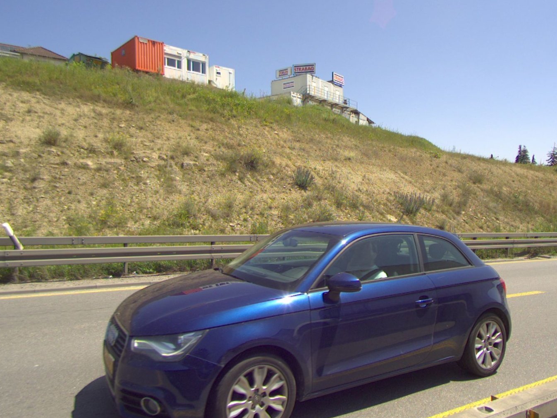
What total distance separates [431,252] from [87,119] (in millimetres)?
17450

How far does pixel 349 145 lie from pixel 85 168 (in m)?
15.6

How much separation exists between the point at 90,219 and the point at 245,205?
5595mm

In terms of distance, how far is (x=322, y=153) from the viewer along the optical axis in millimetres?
22854

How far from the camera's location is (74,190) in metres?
13.6

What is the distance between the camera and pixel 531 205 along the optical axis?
26.5m

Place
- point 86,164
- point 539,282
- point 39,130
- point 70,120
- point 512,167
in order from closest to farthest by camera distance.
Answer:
1. point 539,282
2. point 86,164
3. point 39,130
4. point 70,120
5. point 512,167

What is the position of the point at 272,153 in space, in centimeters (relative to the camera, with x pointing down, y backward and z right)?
(-270, -2085, -28)

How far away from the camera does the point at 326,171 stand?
69.0 ft

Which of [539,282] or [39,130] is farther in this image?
[39,130]

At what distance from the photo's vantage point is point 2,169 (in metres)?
13.5

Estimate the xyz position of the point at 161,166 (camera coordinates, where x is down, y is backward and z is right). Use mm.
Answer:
(-1618, -16443, -4653)

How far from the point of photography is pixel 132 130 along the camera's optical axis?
59.9 feet

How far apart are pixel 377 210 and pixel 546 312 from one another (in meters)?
13.0

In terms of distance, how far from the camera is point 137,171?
15756 mm

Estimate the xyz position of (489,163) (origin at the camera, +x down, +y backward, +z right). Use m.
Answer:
(-3.49, -32.04, 16.82)

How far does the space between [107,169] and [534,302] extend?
14372mm

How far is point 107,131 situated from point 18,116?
11.0ft

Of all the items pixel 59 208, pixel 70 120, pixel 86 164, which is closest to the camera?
pixel 59 208

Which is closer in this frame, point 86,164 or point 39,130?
point 86,164

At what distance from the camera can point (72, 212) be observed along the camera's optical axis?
12.5 metres

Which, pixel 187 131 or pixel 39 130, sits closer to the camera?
pixel 39 130

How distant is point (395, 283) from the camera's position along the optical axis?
129 inches
